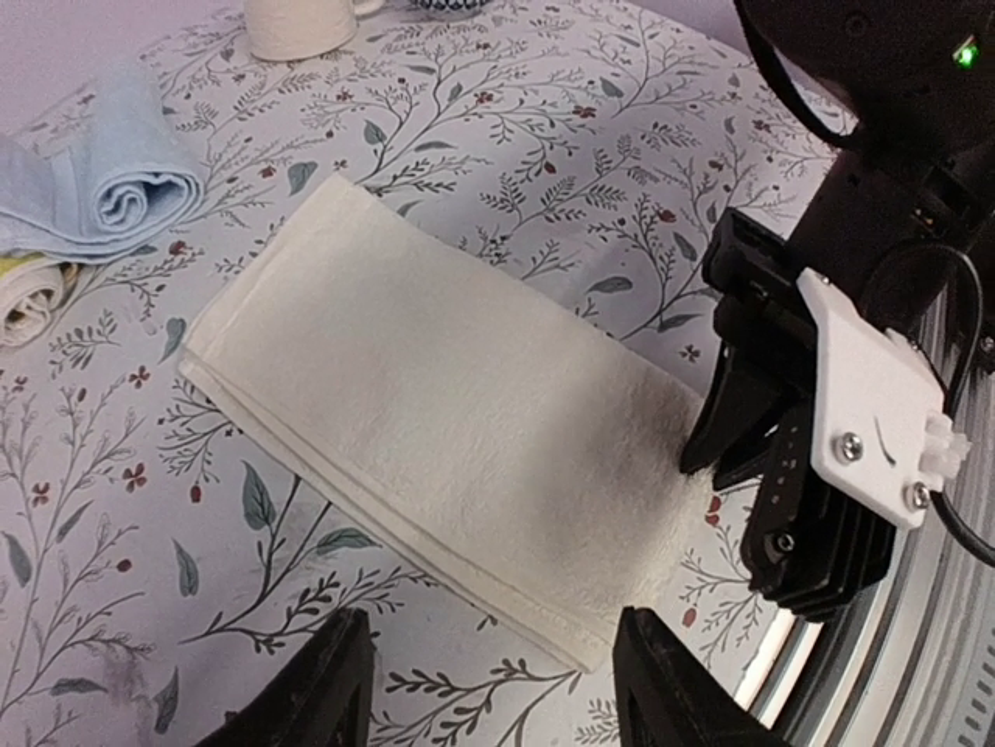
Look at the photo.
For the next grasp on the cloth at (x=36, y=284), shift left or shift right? left
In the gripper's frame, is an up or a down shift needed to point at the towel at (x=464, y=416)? down
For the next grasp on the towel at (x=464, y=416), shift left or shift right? left
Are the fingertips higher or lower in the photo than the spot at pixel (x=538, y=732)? higher
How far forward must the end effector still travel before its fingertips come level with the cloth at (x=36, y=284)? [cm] 15.2 cm
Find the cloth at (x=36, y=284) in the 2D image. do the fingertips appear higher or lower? lower
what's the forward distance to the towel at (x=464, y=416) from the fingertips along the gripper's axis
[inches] 5.5 in
